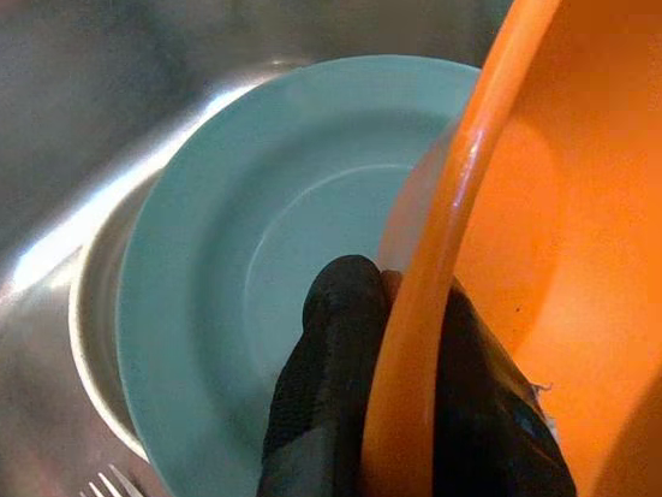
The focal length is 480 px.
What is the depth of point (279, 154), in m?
0.228
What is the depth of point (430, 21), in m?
0.256
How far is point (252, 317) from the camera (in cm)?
20.2
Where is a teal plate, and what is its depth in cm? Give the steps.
Location: (231, 259)
Edge pixels: (148, 454), (355, 57)
Apparent size = √((355 − 148)² + (454 − 57)²) = 448 px
Physical size ≈ 19.5 cm
Distance = focal length × physical size / apparent size = 480 × 19.5 / 448 = 20.9 cm
